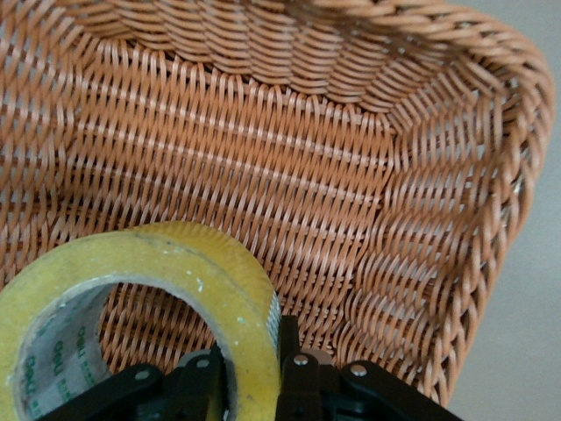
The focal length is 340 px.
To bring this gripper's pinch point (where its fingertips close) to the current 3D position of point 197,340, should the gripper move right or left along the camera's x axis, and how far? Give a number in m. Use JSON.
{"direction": "left", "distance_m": 0.039}

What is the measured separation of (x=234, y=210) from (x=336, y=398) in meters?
0.113

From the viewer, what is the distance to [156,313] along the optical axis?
0.195 m

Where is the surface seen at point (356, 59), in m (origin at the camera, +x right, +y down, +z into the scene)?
(0.033, -0.069, 0.153)

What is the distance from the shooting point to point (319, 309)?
199 mm

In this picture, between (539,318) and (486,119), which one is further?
(539,318)

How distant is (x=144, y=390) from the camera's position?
0.104 m

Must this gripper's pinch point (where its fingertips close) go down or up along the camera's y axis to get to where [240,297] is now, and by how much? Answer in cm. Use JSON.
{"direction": "up", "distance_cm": 3.2}

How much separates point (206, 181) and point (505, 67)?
146 millimetres

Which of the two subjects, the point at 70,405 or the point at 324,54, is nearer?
the point at 70,405

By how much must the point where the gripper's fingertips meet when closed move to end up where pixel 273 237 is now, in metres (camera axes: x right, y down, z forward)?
(0.006, -0.045, 0.028)

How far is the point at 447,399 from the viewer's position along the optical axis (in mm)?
137

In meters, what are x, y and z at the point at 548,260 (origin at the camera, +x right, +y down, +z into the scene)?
(0.162, 0.030, 0.205)

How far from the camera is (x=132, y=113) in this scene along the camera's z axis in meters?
0.181

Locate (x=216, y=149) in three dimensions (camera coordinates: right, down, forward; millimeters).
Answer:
(-36, -34, 187)

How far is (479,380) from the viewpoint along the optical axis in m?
0.211

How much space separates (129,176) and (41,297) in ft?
0.298

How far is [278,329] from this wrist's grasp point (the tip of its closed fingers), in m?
0.031

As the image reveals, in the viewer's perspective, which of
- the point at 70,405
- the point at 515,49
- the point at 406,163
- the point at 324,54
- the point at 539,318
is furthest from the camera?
the point at 539,318

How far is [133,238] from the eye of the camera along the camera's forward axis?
0.106 metres

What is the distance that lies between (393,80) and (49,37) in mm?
164

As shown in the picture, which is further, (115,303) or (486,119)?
(115,303)

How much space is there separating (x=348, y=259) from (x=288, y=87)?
10.1 centimetres

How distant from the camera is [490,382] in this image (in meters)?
0.211

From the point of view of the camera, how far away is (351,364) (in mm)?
114

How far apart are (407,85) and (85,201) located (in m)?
0.178

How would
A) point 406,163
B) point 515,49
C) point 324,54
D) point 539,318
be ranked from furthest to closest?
1. point 539,318
2. point 406,163
3. point 324,54
4. point 515,49
